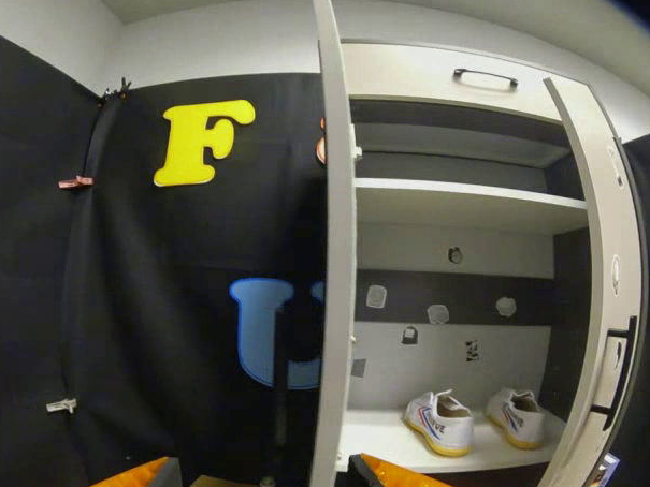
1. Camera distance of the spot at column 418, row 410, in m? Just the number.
0.544
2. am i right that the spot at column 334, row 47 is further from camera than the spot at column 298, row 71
no
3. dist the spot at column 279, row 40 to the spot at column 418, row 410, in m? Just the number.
1.315
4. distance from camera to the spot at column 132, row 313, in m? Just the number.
0.778
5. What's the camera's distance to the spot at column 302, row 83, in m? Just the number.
0.976
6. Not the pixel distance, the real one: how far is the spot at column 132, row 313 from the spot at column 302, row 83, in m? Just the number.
0.921
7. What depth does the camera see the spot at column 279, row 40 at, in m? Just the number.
1.039
